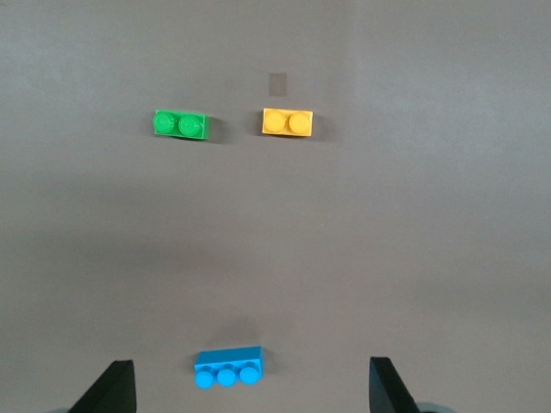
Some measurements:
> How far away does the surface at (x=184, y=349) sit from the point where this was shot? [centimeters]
Around 59.5 cm
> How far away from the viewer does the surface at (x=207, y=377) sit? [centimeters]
Around 55.4 cm
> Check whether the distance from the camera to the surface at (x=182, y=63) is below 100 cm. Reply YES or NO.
YES
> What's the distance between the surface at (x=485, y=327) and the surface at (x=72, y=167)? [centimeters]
Around 64.2 cm
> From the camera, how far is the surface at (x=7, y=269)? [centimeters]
Around 58.0 cm
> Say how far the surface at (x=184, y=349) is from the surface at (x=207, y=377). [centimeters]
Around 6.3 cm
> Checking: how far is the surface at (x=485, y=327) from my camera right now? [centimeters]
Around 58.0 cm
